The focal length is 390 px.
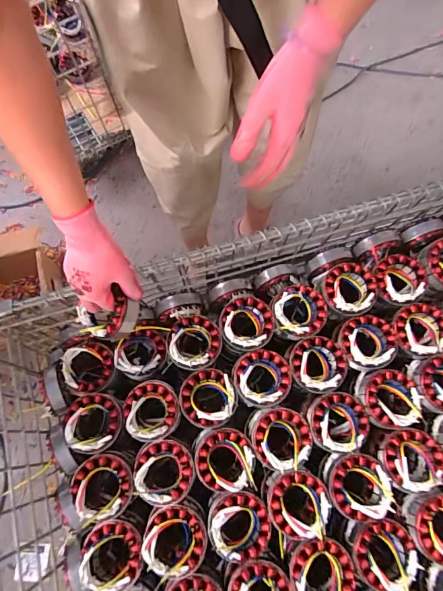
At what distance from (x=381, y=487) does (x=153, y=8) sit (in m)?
0.691

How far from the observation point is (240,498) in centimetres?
54.7

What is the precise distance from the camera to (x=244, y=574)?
1.705 ft

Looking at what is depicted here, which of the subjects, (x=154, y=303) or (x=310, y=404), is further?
(x=154, y=303)

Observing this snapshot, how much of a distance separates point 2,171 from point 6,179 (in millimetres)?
30

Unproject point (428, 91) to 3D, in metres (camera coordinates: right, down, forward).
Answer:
(0.677, -0.668, 1.267)

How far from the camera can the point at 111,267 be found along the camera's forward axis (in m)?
0.463

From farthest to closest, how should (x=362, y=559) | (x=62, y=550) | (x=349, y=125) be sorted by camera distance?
1. (x=349, y=125)
2. (x=62, y=550)
3. (x=362, y=559)

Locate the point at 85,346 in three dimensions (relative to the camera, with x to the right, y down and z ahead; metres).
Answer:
(-0.231, 0.087, 0.660)

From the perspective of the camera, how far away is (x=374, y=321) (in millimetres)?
624

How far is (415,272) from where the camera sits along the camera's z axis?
2.115 ft

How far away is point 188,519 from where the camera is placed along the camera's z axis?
544 mm

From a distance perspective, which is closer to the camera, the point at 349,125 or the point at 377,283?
the point at 377,283

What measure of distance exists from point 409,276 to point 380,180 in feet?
2.048

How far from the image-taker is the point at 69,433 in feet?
1.873

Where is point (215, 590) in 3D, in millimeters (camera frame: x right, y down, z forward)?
(-8, 397, 521)

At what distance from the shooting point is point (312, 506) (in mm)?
575

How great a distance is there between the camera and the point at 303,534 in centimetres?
52.2

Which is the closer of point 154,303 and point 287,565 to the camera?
point 287,565

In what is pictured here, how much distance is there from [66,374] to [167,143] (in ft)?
1.342

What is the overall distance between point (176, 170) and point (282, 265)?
24.7cm

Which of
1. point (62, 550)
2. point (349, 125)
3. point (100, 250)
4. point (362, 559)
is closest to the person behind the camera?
point (100, 250)

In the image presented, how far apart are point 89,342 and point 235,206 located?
646mm
